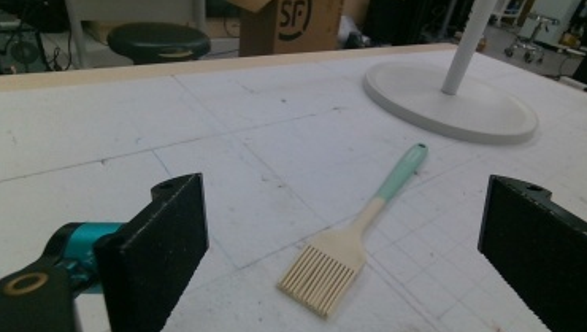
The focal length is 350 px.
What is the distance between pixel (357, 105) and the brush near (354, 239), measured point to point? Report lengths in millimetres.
Roughly 206 mm.
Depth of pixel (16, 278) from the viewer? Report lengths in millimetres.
About 65 mm from the camera.
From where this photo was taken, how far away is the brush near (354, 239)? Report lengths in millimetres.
Its depth is about 205 mm.
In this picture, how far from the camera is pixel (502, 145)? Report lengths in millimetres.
Approximately 344 mm.
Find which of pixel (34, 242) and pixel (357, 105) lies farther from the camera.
Pixel (357, 105) sits farther back.
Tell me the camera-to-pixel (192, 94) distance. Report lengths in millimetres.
341 mm, roughly.
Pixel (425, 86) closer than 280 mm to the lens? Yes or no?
no
